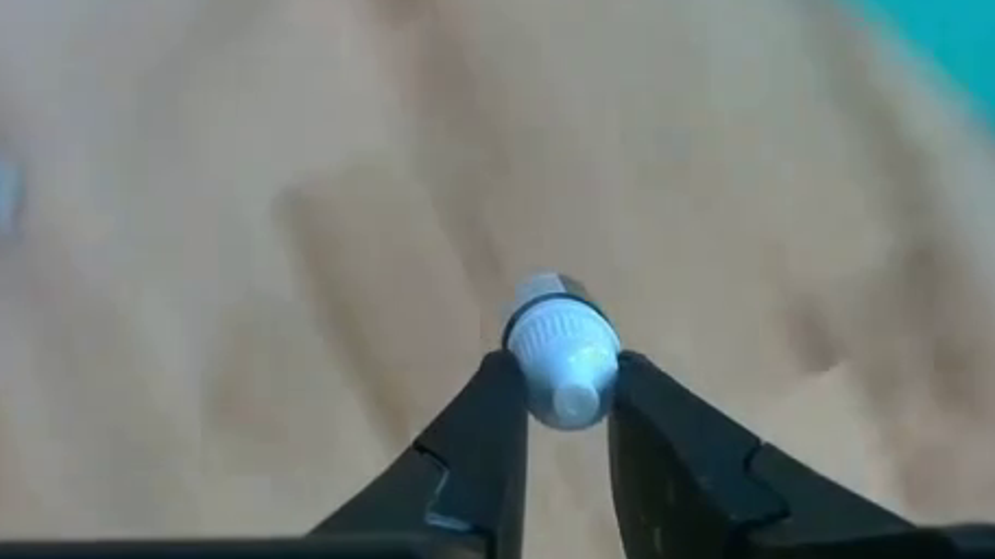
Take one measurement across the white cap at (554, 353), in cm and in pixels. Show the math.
Physical size ≈ 1.5 cm
Opposite edges: (522, 366), (614, 331)
Size in pixels = √((614 − 522)² + (366 − 331)²) = 98 px
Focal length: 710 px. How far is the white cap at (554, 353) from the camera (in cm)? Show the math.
Distance = focal length × physical size / size in pixels = 710 × 1.5 / 98 = 10.9 cm
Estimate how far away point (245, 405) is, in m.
0.190
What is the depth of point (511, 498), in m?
0.066
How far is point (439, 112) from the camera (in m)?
0.196
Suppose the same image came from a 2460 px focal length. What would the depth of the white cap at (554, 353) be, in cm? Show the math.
Distance = focal length × physical size / size in pixels = 2460 × 1.5 / 98 = 37.7 cm
